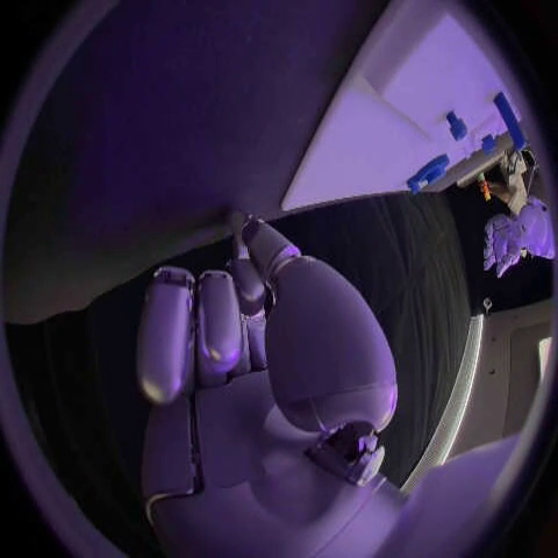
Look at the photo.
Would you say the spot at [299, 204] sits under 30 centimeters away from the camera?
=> yes
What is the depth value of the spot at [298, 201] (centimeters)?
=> Maybe 15 centimeters.
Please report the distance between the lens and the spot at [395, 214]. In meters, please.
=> 0.84 meters, roughly.
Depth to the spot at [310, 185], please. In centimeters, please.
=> Approximately 13 centimeters.
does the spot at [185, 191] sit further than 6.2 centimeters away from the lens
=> yes
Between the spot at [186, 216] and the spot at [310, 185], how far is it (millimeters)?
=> Somewhere around 107 millimeters.
